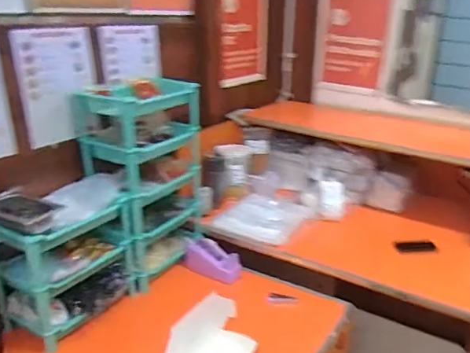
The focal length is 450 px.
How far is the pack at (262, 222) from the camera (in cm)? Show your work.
Opposite edges: (210, 225), (313, 212)
Physical size ≈ 38.3 cm
Apparent size = √((313 - 210)² + (225 - 212)²) = 104 px
Distance = focal length · physical size / apparent size = 450 · 38.3 / 104 = 165.7 cm
